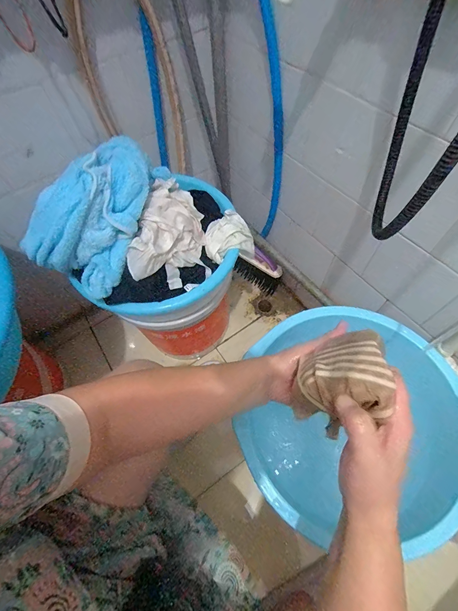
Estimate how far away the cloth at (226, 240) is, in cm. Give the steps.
Opposite edges: (230, 209), (218, 265)
Physical span ≈ 11.3 cm
Apparent span = √((230 − 218)² + (265 − 209)²) = 57 px
Focal length ≈ 280 px
Depth = focal length × physical span / apparent span = 280 × 11.3 / 57 = 55.5 cm
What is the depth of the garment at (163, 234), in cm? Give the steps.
Opposite edges: (170, 178), (170, 289)
Physical span ≈ 20.1 cm
Apparent span = 289 − 178 = 111 px
Depth = focal length × physical span / apparent span = 280 × 20.1 / 111 = 50.7 cm
